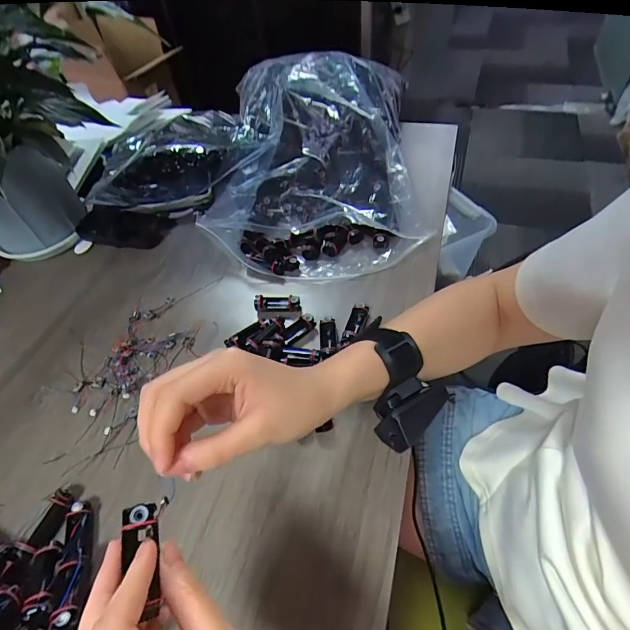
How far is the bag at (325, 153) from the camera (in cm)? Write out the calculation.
Endpoints: (196, 216), (420, 218)
Actual span ≈ 29.9 cm
Span in pixels = √((420 - 196)² + (218 - 216)²) = 224 px
Focal length ≈ 400 px
Depth = focal length · actual span / span in pixels = 400 · 29.9 / 224 = 53.4 cm
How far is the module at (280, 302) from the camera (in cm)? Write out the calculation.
Endpoints: (253, 302), (300, 303)
Actual span ≈ 5.1 cm
Span in pixels = √((300 - 253)² + (303 - 302)²) = 47 px
Depth = focal length · actual span / span in pixels = 400 · 5.1 / 47 = 43.4 cm
